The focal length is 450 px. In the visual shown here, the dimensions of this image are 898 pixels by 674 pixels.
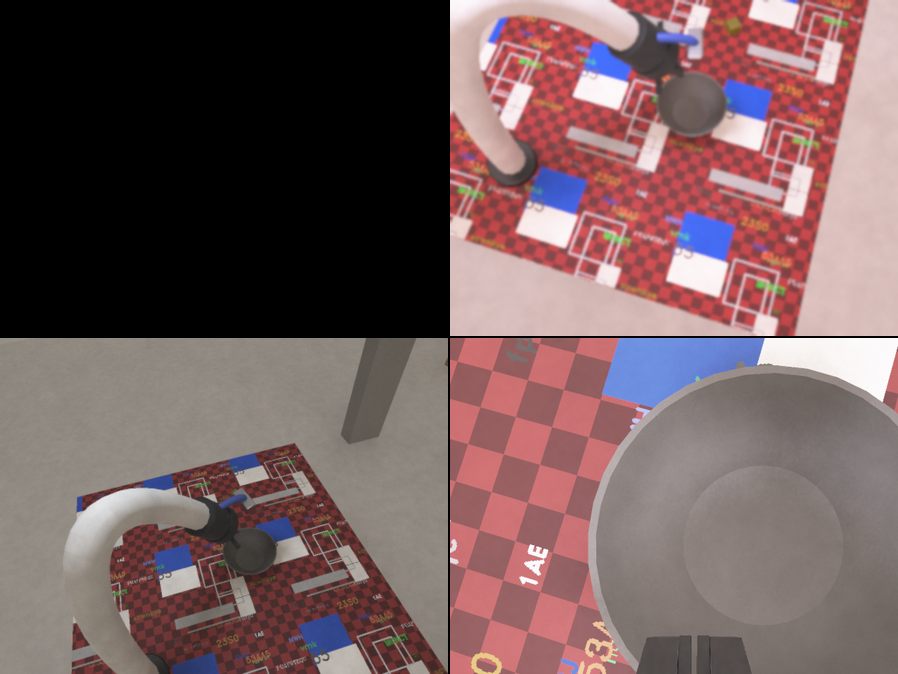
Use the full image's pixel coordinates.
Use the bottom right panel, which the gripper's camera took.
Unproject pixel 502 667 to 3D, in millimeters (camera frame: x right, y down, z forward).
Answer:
(-80, 75, 214)

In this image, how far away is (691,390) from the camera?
0.169 m

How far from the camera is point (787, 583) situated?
0.640 ft

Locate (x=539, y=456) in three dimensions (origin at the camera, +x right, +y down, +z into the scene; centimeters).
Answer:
(-6.5, -2.4, 22.1)

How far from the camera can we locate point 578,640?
0.689ft

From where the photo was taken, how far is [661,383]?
21.6 cm

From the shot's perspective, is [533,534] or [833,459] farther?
[533,534]

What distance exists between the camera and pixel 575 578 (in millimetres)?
213

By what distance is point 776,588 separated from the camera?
19.5 centimetres

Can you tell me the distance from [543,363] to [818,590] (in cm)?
16.9

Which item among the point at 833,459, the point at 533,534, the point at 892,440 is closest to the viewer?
the point at 892,440

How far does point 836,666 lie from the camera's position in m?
0.170

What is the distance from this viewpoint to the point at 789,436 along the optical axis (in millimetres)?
190

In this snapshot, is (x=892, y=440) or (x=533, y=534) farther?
(x=533, y=534)

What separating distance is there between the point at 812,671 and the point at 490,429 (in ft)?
0.604

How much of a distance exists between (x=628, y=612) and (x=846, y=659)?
87mm

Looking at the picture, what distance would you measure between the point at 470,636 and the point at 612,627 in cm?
9.2
